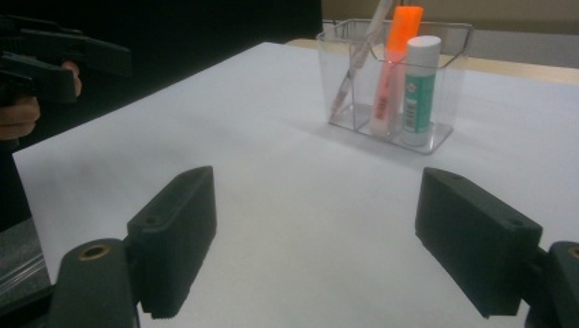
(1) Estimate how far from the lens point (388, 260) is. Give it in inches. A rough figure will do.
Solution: Roughly 8 in.
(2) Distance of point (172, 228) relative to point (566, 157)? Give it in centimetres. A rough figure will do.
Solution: 32 cm
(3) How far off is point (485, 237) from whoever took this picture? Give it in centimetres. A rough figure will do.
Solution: It's roughly 7 cm from the lens.
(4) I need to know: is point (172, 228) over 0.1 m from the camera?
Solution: no
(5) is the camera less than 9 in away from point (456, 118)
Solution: no
